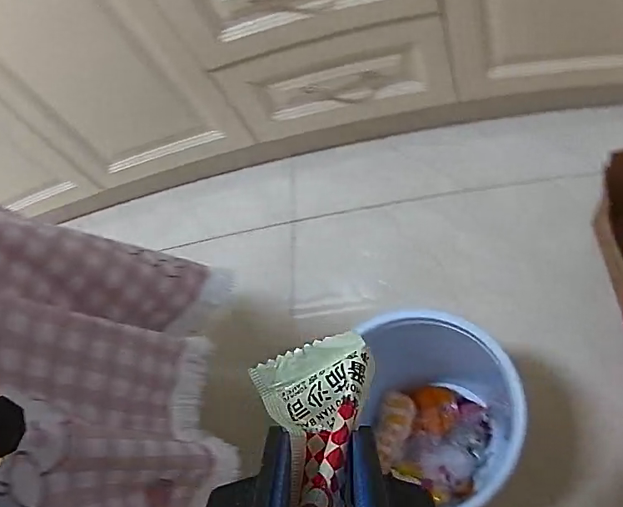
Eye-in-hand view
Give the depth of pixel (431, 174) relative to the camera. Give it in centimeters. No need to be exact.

97

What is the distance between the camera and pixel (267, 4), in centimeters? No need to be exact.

73

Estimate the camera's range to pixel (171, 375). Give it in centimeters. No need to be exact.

42

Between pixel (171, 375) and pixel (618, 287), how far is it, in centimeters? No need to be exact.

66

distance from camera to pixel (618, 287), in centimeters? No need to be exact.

70

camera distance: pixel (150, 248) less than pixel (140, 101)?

No

